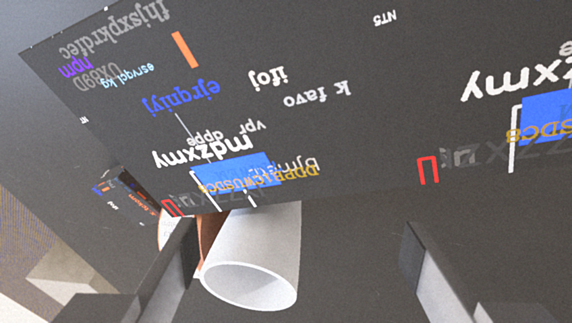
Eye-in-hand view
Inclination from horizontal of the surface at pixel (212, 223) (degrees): 90
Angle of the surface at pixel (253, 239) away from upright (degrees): 5
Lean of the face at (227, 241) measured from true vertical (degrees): 4
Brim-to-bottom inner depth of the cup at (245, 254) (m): 0.098
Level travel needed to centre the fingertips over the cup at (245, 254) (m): 0.097
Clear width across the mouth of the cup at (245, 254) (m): 0.058
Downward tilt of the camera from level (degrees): 47
